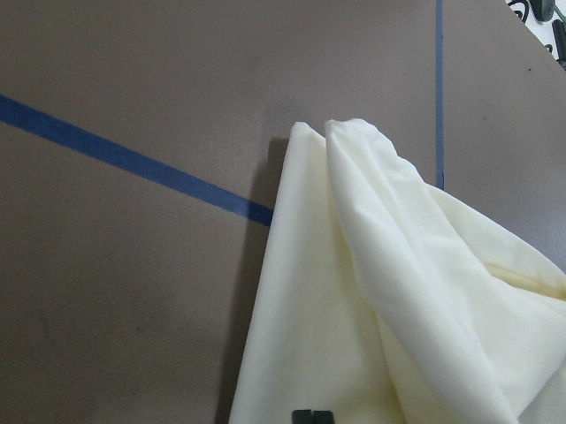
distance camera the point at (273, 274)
It's 20.3 centimetres away.
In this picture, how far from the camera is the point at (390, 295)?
Around 20.5 centimetres.
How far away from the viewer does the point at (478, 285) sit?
The camera is 28.0 centimetres from the point at (478, 285).
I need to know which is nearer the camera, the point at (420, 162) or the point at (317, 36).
It's the point at (317, 36).
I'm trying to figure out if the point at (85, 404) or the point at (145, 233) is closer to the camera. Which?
The point at (85, 404), it seems.
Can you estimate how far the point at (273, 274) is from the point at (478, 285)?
Somewhere around 15.9 centimetres.
